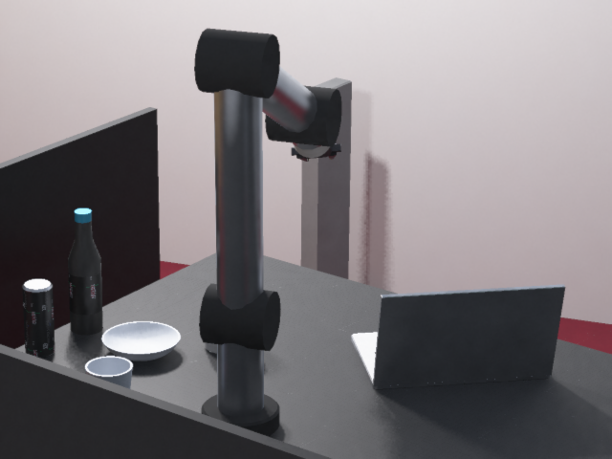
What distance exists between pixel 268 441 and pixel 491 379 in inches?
40.41

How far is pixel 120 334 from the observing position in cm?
368.8

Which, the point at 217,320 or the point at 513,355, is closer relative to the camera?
the point at 217,320

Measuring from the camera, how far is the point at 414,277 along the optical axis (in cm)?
598.6

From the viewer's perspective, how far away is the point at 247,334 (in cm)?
327.3

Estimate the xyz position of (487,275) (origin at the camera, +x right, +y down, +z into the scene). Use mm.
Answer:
(525, 134, 5907)

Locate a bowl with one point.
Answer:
[141,340]

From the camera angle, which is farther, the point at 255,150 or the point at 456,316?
the point at 456,316

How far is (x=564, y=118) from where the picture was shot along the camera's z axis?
222.99 inches

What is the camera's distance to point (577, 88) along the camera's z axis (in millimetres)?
5623

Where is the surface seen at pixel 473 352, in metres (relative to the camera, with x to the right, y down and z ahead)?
(0.289, 0.212, 3.508)

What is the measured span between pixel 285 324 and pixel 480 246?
217.4cm

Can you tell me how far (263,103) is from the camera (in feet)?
10.67

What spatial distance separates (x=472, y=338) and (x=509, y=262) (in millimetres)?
2402

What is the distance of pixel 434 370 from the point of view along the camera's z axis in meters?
3.52

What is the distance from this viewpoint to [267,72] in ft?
10.26

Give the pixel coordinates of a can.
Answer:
(38,317)

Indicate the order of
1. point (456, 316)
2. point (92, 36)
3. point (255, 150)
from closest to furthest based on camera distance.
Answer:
point (255, 150) → point (456, 316) → point (92, 36)

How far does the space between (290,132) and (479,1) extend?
90.05 inches
